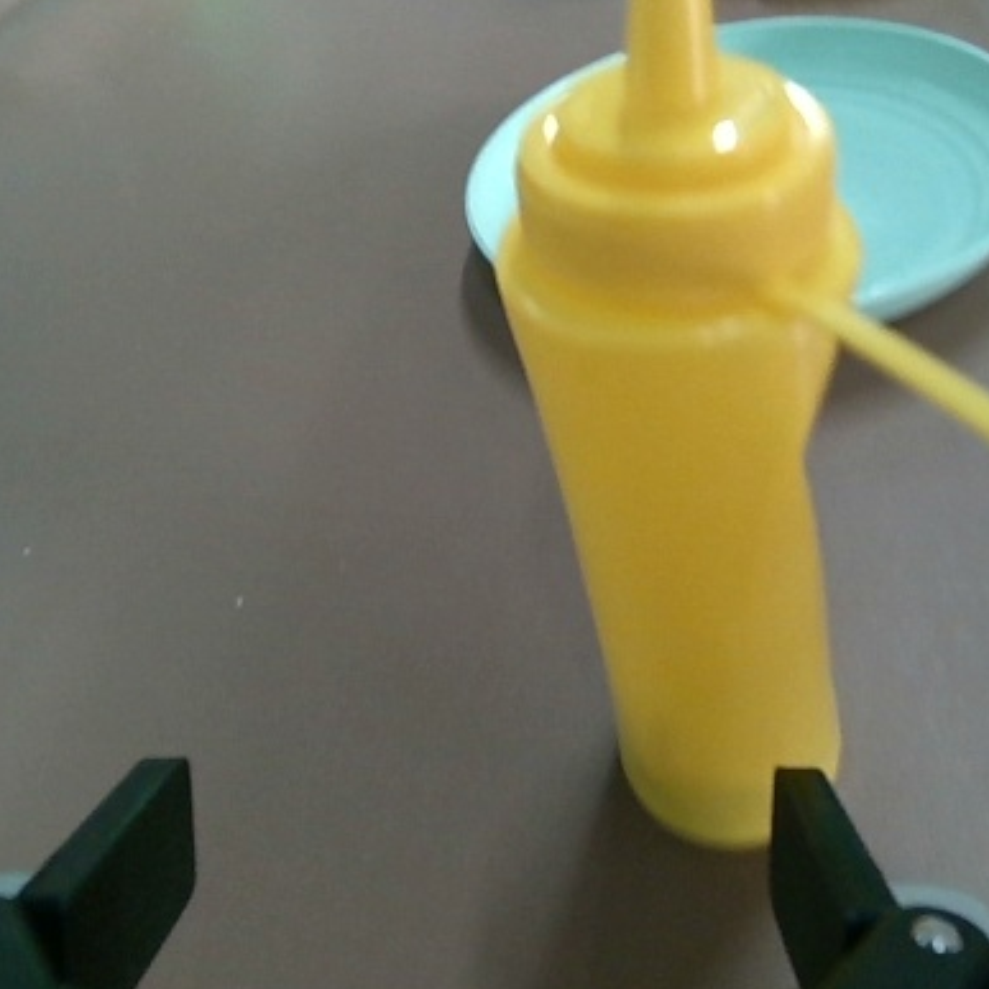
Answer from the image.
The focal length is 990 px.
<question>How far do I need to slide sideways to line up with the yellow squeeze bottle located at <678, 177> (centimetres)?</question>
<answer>2.3 to the right</answer>
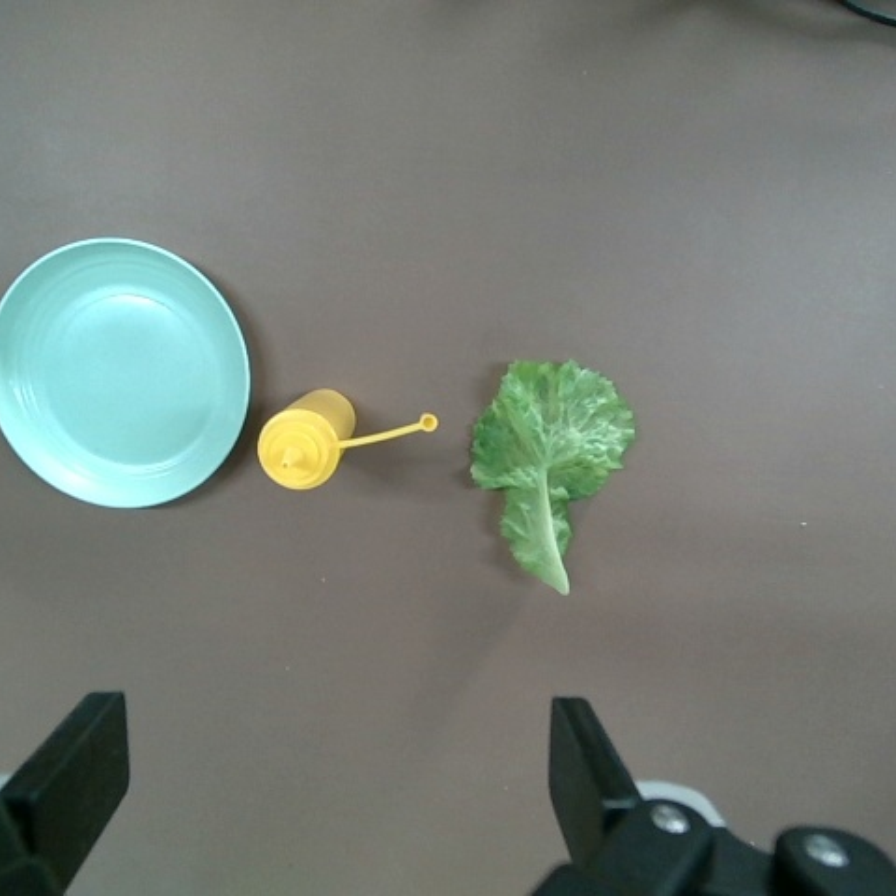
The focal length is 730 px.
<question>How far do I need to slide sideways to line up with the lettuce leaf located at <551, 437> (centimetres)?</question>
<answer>13.3 to the right</answer>
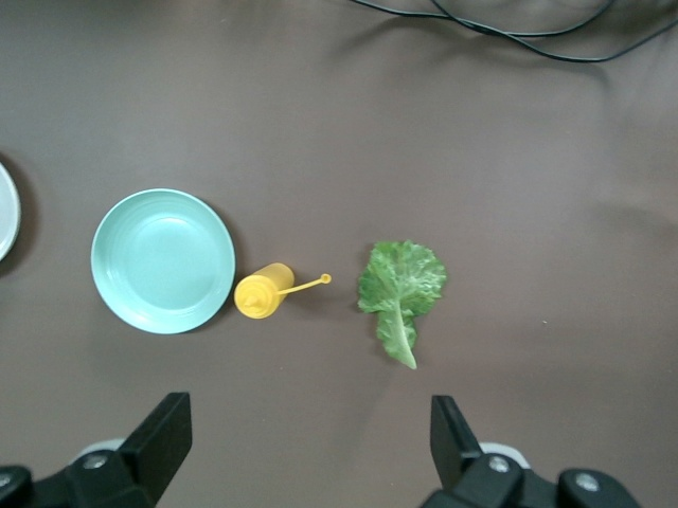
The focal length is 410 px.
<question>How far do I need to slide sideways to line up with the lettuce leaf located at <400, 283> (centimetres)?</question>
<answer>9.5 to the right</answer>
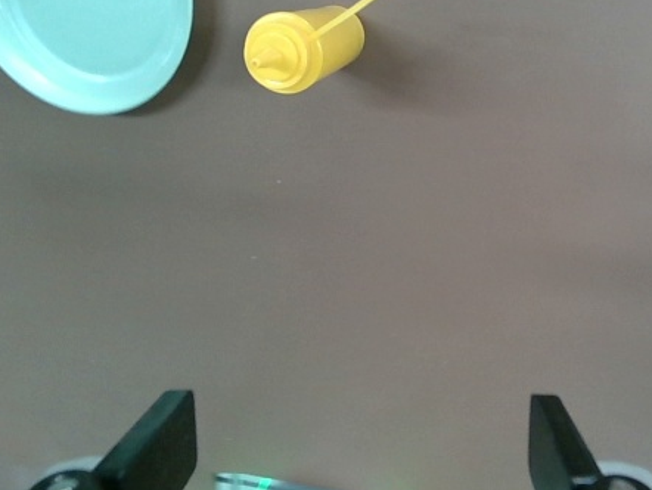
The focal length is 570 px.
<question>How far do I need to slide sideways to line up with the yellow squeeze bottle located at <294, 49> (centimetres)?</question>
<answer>5.0 to the left</answer>
